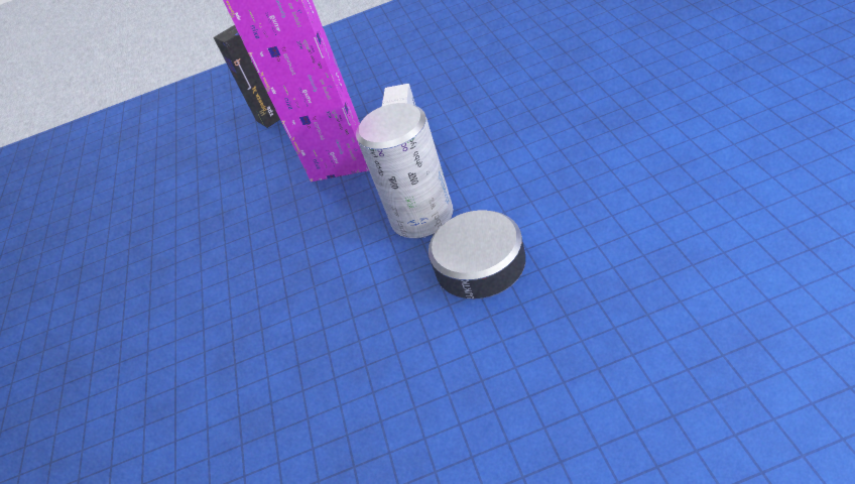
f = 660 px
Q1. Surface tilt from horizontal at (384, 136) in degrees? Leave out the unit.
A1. 1

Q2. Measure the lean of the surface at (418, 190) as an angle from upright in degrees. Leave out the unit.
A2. 0

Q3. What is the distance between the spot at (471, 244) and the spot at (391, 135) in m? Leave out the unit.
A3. 0.119

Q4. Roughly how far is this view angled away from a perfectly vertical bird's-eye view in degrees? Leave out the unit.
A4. 47

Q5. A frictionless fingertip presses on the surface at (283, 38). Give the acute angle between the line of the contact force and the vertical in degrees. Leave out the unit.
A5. 90

